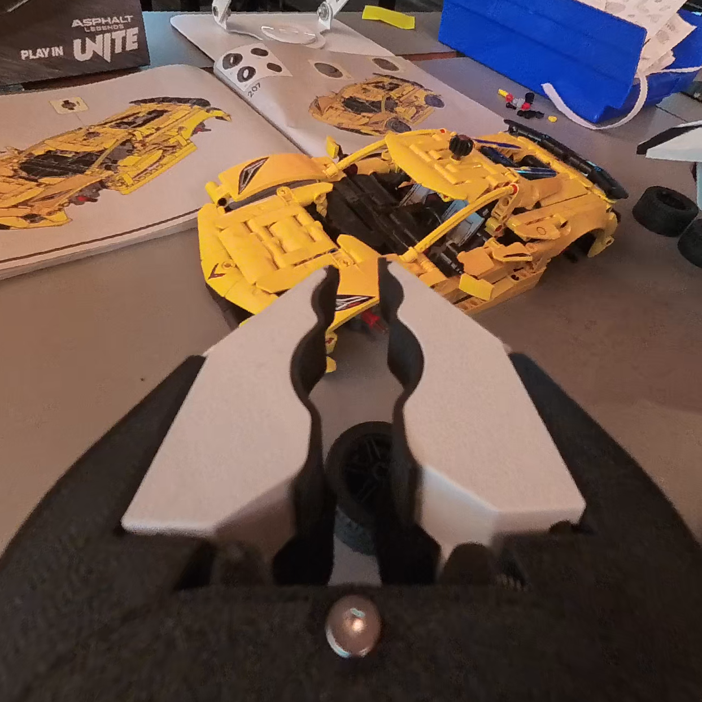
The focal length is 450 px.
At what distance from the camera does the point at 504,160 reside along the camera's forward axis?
0.871 ft

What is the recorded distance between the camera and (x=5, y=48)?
1.042 ft

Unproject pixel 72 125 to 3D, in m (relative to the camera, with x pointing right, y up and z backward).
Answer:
(-0.196, 0.163, -0.314)

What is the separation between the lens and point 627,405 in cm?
24.6

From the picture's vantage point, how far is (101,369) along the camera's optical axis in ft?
0.683

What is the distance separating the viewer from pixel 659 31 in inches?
20.02

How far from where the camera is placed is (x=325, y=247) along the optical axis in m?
0.220

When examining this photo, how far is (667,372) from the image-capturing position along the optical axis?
0.266m

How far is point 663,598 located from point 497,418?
32 mm

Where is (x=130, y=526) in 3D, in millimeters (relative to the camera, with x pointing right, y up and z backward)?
(-31, -24, -67)

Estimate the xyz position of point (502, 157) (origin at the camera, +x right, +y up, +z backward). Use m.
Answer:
(0.094, 0.121, -0.267)

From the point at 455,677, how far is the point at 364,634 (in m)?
0.012

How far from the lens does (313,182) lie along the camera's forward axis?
0.255 metres

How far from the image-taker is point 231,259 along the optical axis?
0.220 m

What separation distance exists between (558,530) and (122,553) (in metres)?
0.059
